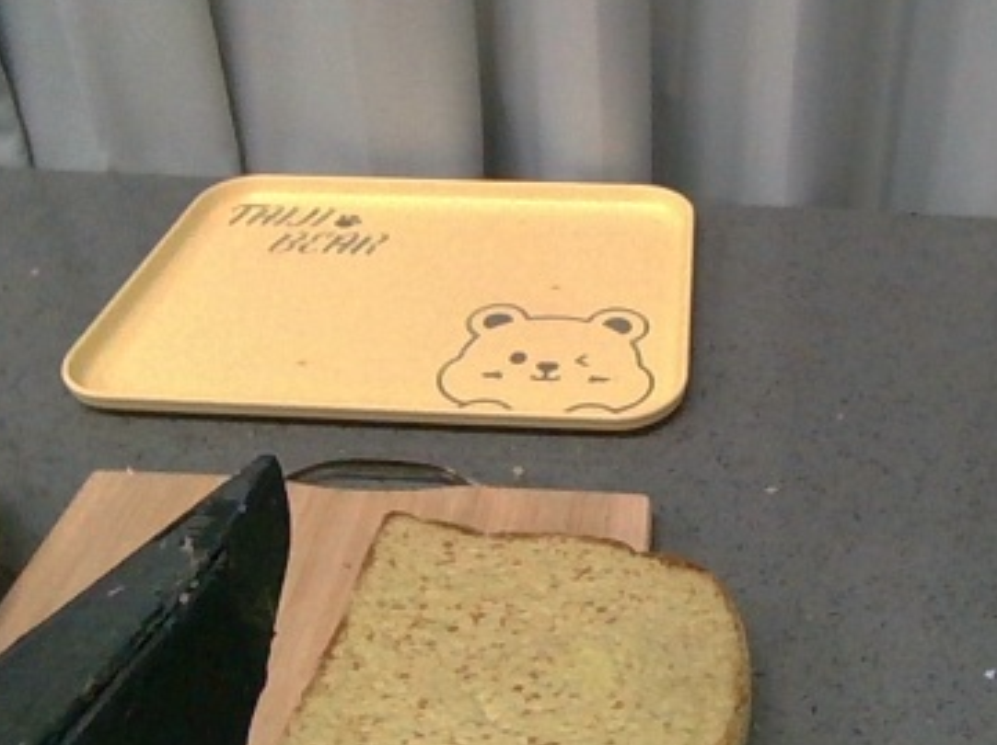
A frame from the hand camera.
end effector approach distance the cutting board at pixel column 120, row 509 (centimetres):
25.9
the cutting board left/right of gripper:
left
